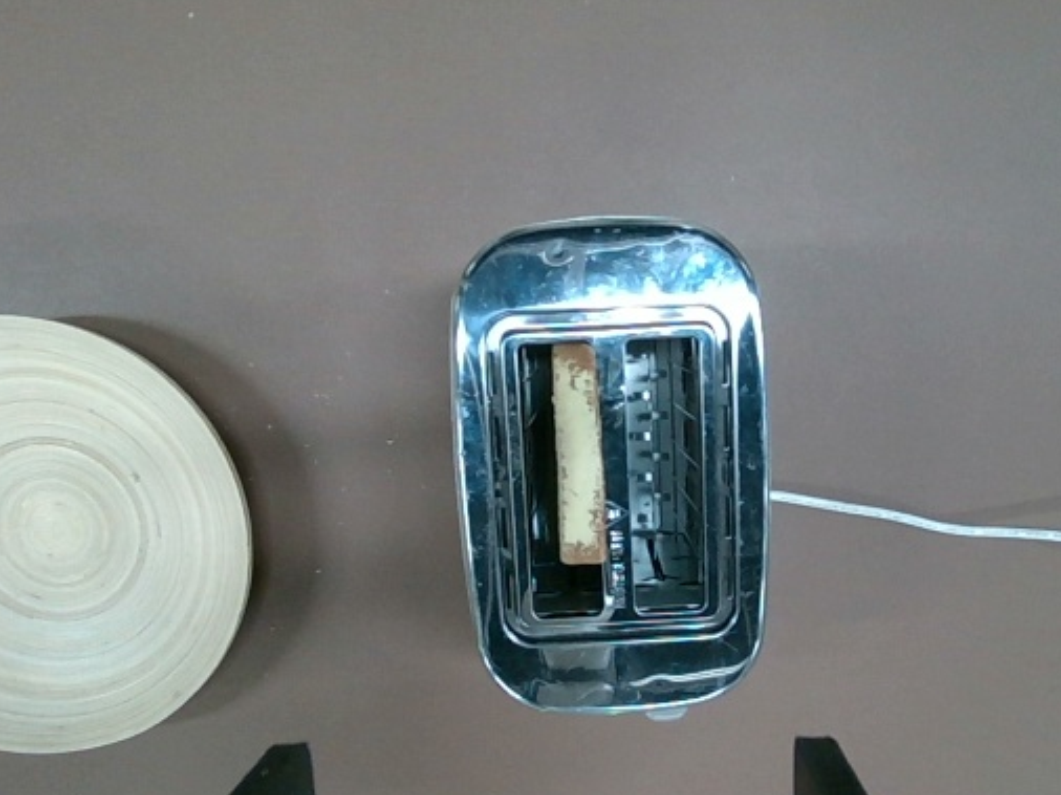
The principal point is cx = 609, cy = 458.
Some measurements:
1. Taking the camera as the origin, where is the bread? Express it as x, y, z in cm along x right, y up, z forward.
(-1.4, -0.9, 39.3)
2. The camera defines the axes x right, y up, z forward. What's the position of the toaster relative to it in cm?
(0.1, 4.3, 39.6)
